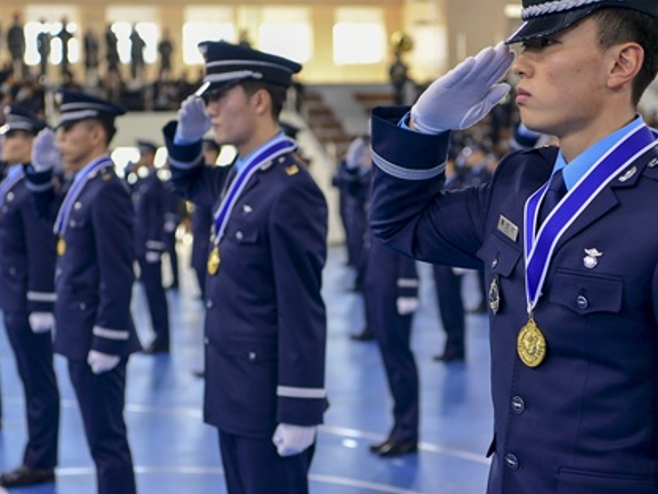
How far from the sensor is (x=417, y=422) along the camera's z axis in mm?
6628

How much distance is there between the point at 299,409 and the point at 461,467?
9.23 feet

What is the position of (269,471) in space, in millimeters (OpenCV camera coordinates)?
(-173, 646, 3642)

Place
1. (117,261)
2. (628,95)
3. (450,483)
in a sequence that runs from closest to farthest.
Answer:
1. (628,95)
2. (117,261)
3. (450,483)

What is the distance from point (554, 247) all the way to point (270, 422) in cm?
183

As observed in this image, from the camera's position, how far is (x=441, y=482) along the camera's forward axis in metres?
5.95

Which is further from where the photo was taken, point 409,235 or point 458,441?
point 458,441

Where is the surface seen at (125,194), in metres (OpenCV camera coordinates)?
(-0.80, -0.20, 4.94)

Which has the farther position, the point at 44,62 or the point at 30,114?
the point at 44,62

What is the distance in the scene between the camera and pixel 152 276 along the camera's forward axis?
11030 millimetres

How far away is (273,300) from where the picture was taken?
3682mm

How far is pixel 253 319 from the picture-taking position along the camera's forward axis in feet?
12.1

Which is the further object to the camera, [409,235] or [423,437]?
[423,437]

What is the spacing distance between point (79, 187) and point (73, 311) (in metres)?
0.49

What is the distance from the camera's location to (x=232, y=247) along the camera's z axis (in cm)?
370

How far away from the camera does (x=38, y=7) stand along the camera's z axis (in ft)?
92.0

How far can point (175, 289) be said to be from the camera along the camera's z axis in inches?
606

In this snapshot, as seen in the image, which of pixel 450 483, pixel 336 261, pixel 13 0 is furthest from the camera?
pixel 13 0

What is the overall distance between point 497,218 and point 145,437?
5.18m

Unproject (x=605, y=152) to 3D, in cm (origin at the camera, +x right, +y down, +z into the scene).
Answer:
(43, -15, 198)

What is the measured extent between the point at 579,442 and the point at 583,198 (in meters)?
0.38

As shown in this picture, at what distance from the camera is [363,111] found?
2571cm

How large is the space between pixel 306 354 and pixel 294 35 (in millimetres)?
26671
